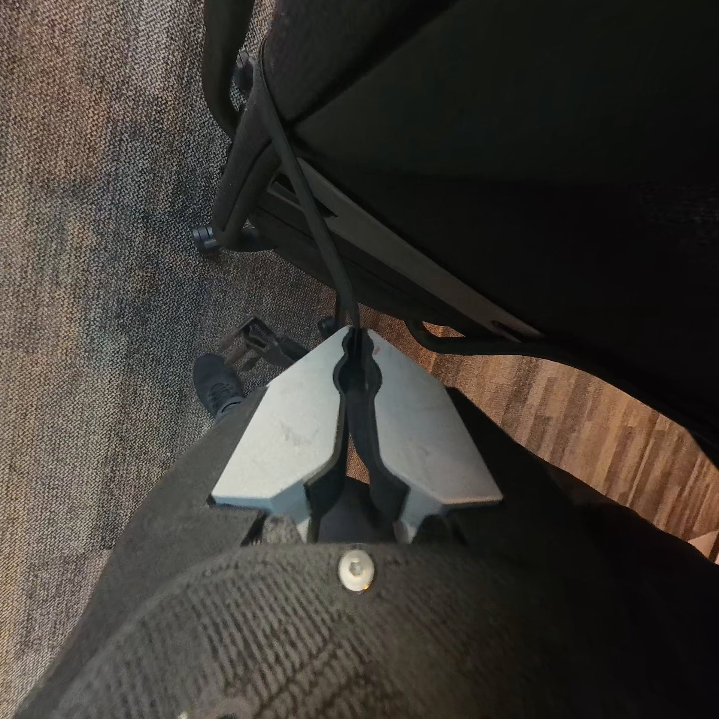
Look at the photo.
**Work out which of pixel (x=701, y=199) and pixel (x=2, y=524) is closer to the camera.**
Pixel (x=701, y=199)

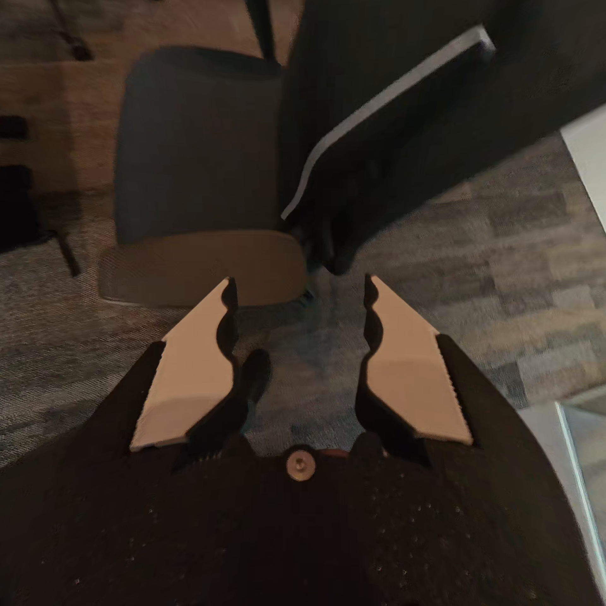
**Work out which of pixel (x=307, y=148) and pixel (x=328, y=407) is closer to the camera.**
Pixel (x=307, y=148)

